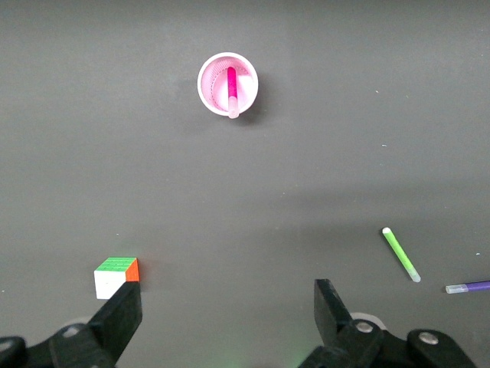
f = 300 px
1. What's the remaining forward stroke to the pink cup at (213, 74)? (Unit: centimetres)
It's 34.8 centimetres.
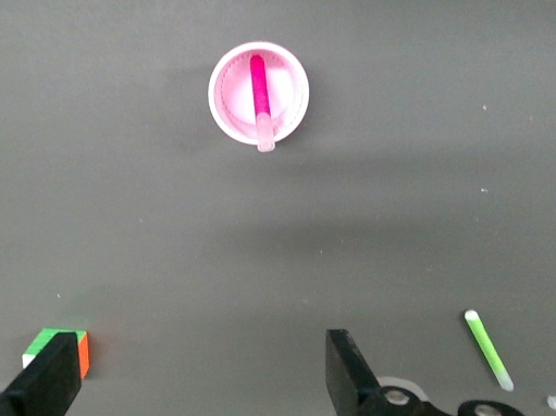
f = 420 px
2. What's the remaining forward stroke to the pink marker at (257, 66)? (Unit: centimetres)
It's 28.3 centimetres.
